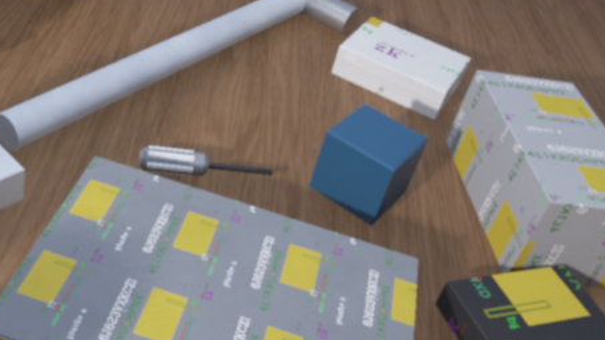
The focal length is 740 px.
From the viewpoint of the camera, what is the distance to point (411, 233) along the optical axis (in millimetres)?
482

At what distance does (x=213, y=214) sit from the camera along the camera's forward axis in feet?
1.312

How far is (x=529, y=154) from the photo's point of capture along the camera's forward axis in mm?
463

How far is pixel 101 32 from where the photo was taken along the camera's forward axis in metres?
0.574

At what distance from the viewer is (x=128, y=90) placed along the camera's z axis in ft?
1.648

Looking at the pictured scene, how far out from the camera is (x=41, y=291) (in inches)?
13.12

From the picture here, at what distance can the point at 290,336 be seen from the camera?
35.2cm

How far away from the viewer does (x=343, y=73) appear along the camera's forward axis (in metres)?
0.603

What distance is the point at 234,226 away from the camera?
39.7 centimetres
